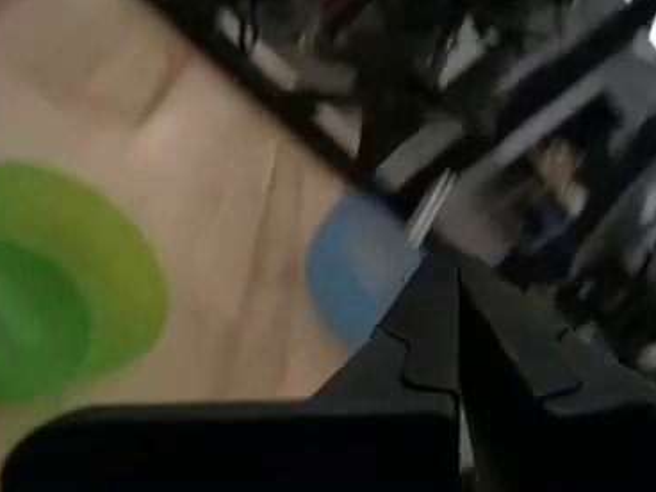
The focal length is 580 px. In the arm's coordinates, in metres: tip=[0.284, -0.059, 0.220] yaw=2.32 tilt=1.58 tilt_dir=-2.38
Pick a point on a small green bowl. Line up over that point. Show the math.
Small green bowl: at (15, 302)
Going straight down, the gripper lands: below the picture
Error right in the picture ≈ -0.063 m
Error up in the picture ≈ 0.148 m
Picture right, in the arm's axes = (cos(yaw), sin(yaw)) = (cos(2.32), sin(2.32)) = (-0.681, 0.732)
Picture up, in the arm's axes = (-sin(yaw), cos(yaw)) = (-0.732, -0.681)
Move = error right · picture right + error up · picture up = -0.063 · (-0.681, 0.732) + 0.148 · (-0.732, -0.681) = (-0.065, -0.147) m
New position = tip + move = (0.284, -0.059) + (-0.065, -0.147) = (0.219, -0.206) m
Length of the move = √((-0.065)² + (-0.147)²) = 0.161 m
Lined up before moving (within 0.02 m)? 0.161 ≥ 0.02, so no
